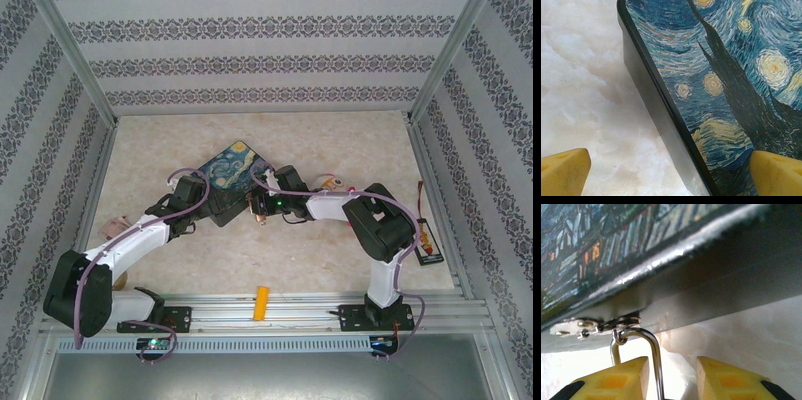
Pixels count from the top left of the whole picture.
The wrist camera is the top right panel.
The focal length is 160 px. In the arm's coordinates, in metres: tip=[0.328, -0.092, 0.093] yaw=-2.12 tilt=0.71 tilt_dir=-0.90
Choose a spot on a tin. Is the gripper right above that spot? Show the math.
Tin: at (724, 82)
Going straight down, the gripper lands at: (648, 146)
Error right in the image ≈ 0.035 m
Error up in the image ≈ 0.047 m
Image right, in the arm's axes = (cos(yaw), sin(yaw)) = (cos(-2.12), sin(-2.12)) = (-0.522, -0.853)
Image up, in the arm's axes = (-sin(yaw), cos(yaw)) = (0.853, -0.522)
Move = error right · image right + error up · image up = 0.035 · (-0.522, -0.853) + 0.047 · (0.853, -0.522) = (0.022, -0.054) m
Target = tip + move = (0.328, -0.092) + (0.022, -0.054) = (0.350, -0.146) m
Distance to move = √(0.022² + (-0.054)²) = 0.058 m
Lined up (within 0.02 m)? 0.058 ≥ 0.02, so no
